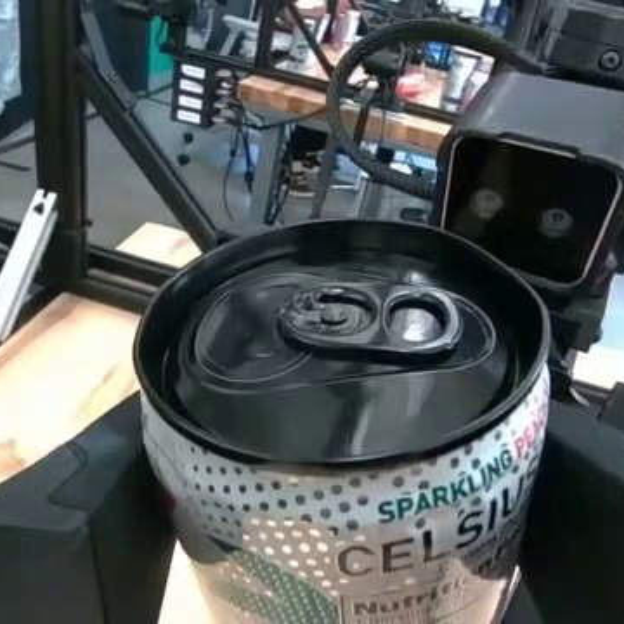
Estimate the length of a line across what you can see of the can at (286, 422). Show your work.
Physical size: about 5.3 cm
Edge pixels: (144, 422), (545, 422)
Size in the image = 545 - 144 = 401 px
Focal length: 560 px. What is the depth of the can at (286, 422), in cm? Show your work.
Depth = focal length * physical size / size in the image = 560 * 5.3 / 401 = 7.4 cm
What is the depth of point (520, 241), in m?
0.153
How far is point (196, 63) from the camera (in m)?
1.644
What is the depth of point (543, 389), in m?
0.075
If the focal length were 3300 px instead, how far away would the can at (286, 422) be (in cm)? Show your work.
Depth = focal length * physical size / size in the image = 3300 * 5.3 / 401 = 43.6 cm
